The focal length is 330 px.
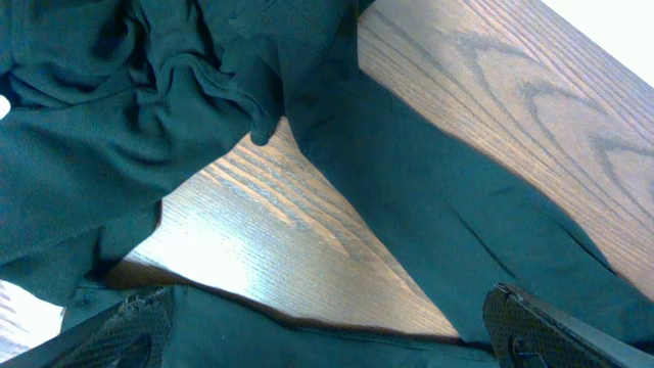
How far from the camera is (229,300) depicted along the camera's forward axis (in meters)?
0.296

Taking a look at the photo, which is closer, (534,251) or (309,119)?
(309,119)

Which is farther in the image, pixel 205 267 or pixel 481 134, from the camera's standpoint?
pixel 481 134

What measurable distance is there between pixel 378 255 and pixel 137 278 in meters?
0.219

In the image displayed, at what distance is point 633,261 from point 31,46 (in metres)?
0.599

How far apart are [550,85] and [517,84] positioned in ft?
0.140

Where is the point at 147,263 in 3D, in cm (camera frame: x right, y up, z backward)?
(-15.8, -6.9, -28.6)

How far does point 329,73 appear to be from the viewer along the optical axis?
0.316m

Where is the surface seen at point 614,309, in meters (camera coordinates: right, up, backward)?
(0.327, -0.144, -0.377)

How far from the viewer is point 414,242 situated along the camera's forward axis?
1.094 feet

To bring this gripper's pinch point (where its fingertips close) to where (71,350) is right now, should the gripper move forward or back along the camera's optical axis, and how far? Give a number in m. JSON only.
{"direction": "back", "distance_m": 0.036}

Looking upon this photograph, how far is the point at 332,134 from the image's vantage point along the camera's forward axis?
318 mm

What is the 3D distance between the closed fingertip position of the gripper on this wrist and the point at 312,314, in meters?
0.236

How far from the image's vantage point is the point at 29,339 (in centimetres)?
26.8

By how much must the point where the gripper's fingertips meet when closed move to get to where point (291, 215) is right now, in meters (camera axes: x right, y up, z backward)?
(-0.034, 0.005, -0.216)

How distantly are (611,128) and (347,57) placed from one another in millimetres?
323

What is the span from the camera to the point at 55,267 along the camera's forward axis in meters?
0.240

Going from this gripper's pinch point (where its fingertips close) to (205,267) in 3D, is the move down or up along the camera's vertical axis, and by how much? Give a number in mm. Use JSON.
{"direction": "down", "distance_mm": 41}

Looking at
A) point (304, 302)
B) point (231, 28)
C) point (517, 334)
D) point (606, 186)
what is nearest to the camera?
point (517, 334)

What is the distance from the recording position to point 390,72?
333 mm

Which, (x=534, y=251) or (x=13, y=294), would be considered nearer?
(x=13, y=294)

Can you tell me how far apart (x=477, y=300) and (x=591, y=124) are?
24.3 cm

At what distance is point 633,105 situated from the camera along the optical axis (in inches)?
15.38

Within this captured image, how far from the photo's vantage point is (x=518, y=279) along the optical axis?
355 millimetres

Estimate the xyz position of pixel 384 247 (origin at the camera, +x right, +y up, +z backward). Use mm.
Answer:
(54, -63, -328)

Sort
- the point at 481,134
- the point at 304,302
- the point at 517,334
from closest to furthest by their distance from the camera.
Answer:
the point at 517,334
the point at 304,302
the point at 481,134

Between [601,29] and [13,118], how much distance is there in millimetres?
560
